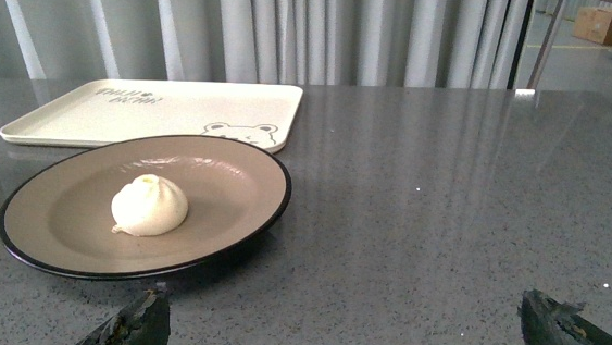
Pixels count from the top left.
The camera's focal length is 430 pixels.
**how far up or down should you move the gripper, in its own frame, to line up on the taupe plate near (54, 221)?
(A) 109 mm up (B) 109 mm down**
(B)

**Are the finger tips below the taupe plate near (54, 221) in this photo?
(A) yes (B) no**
(A)

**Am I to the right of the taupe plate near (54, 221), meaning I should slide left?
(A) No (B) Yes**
(B)

